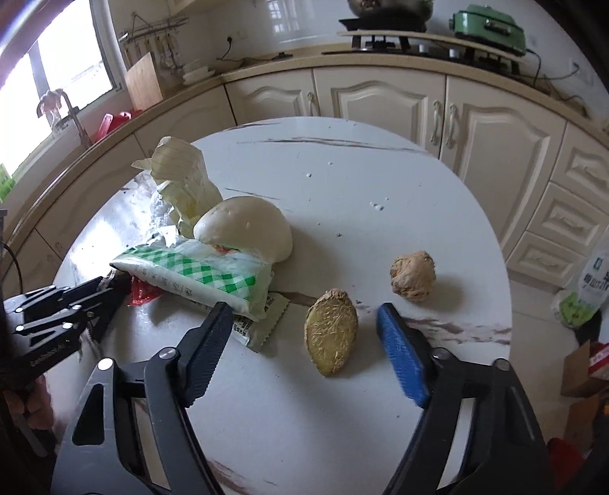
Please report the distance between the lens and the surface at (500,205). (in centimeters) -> That's 56.1 cm.
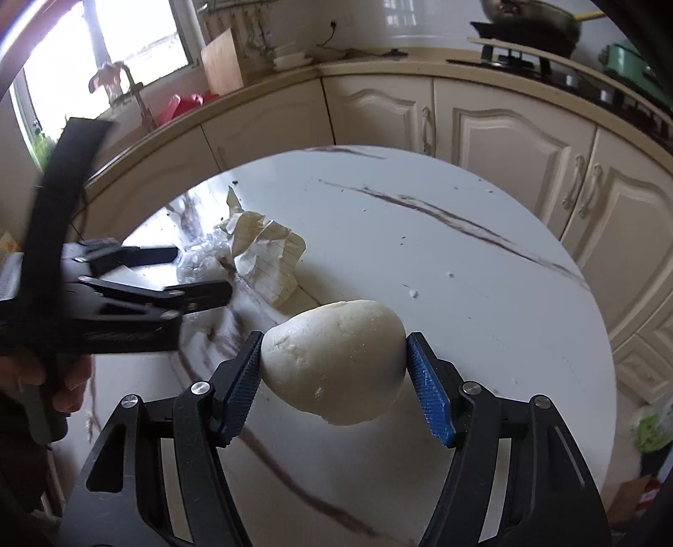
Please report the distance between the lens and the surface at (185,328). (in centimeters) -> That's 16.6 cm.
